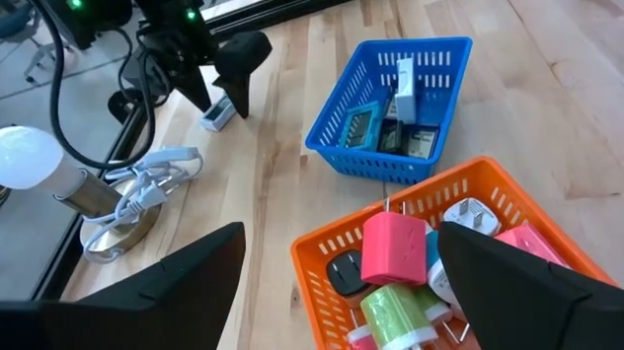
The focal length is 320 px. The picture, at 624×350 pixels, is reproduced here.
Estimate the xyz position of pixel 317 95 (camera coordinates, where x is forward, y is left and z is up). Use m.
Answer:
(0.408, -0.007, 0.102)

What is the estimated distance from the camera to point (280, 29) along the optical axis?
21.59 inches

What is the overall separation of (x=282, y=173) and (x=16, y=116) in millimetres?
4085

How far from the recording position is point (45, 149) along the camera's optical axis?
0.290 m

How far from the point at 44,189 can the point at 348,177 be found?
0.949 feet

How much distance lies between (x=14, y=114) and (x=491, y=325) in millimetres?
4424

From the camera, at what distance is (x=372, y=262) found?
18.5cm

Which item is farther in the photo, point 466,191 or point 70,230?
point 70,230

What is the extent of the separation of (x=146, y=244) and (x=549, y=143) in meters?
0.404

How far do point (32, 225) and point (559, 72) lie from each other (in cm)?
253.8

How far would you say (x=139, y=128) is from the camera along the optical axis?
0.496m

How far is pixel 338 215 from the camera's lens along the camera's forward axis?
0.292 metres

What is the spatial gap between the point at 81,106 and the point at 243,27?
117.21 inches

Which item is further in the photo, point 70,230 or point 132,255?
point 70,230

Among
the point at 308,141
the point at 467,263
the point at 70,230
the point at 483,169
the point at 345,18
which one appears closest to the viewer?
the point at 467,263

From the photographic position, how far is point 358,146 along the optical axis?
0.952ft

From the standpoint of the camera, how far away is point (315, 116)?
38.4 centimetres

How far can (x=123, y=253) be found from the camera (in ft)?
1.156

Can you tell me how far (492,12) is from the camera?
1.283ft

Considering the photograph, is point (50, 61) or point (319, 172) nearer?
point (319, 172)

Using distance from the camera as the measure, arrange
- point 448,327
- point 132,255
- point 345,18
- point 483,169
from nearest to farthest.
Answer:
1. point 448,327
2. point 483,169
3. point 132,255
4. point 345,18

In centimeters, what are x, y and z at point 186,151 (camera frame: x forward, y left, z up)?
(36.7, 14.4, 2.7)

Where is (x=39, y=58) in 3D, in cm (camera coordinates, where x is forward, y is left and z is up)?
(371.2, 316.6, 135.1)
